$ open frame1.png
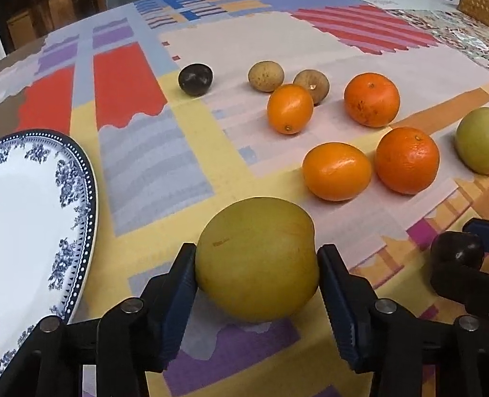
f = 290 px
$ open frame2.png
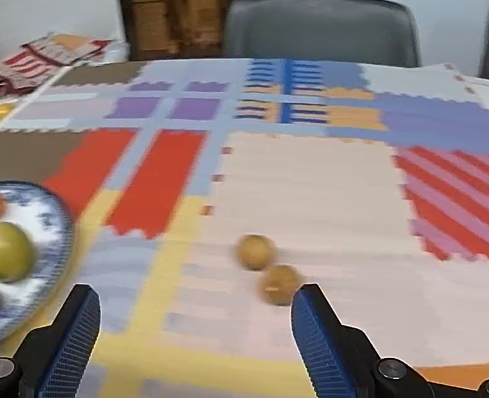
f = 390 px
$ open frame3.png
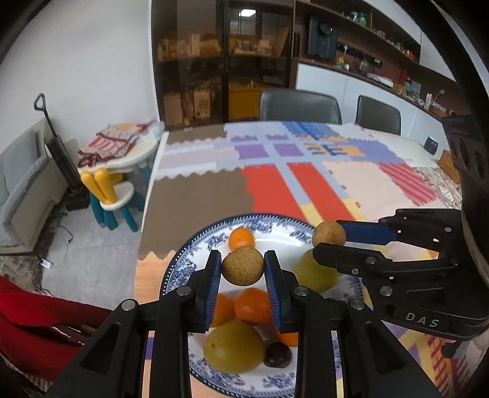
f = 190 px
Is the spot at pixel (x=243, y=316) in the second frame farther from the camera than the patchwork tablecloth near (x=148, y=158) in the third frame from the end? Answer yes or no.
yes
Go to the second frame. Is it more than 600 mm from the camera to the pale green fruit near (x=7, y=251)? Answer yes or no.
no
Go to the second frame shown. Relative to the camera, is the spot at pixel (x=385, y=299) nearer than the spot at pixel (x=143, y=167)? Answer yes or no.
yes
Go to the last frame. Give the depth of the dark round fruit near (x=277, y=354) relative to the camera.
about 119 mm
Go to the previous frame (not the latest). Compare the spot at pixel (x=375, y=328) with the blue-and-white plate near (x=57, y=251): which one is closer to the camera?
the spot at pixel (x=375, y=328)
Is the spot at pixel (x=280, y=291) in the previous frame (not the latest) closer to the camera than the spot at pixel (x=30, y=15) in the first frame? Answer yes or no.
yes
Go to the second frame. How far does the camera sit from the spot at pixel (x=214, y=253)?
about 308 mm
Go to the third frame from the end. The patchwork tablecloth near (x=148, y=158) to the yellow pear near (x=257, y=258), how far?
about 121 mm
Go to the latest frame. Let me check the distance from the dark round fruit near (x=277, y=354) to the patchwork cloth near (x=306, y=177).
about 295 mm
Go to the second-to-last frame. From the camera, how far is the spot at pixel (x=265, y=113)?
about 490 mm
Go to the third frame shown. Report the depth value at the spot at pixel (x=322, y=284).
about 161 mm
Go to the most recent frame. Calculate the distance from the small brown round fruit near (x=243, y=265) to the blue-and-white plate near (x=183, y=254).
about 121 mm
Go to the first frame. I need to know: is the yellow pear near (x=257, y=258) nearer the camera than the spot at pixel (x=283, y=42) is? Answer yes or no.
yes
